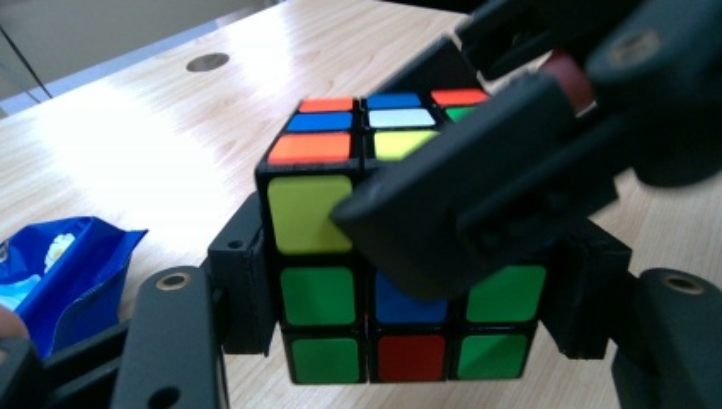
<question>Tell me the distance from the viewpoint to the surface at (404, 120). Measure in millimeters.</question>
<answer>79 millimeters</answer>
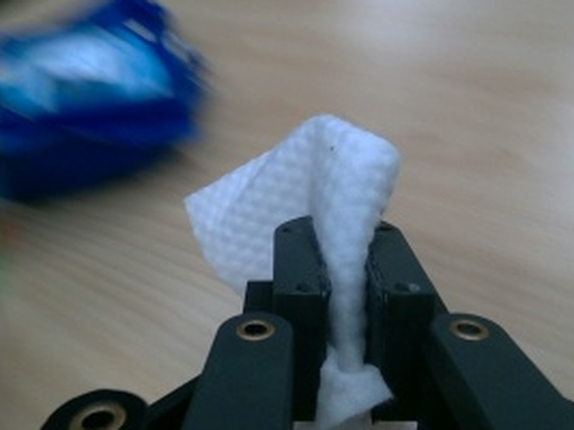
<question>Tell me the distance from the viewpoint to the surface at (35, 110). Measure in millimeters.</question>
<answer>221 millimeters</answer>
